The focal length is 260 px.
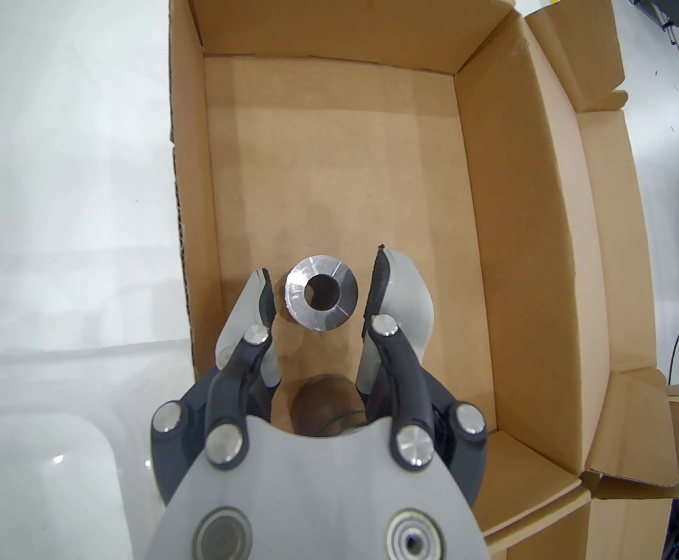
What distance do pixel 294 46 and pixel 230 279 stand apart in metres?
0.167

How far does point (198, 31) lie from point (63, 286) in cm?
17.9

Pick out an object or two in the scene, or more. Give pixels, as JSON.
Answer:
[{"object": "shiny metal sleeve", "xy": [321, 292]}]

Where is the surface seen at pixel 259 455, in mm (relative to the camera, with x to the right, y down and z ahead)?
(-16, 41, 55)

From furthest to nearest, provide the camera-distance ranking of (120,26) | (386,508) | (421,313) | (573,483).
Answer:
(120,26), (573,483), (421,313), (386,508)

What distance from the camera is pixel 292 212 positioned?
17.4 centimetres

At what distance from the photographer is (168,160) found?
16.3 centimetres

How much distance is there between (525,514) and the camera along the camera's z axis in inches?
5.11

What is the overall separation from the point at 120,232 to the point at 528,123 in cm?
27.3

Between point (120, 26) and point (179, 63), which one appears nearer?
point (179, 63)

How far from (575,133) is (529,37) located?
0.447 feet

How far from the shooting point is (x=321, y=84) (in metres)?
0.183

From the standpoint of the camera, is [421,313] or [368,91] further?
[368,91]

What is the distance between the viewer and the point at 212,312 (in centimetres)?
13.1

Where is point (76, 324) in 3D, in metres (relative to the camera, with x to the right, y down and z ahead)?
(-0.154, 0.033, 0.146)

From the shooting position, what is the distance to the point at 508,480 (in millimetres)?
153

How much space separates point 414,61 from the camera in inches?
7.58

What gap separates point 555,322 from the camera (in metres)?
0.156
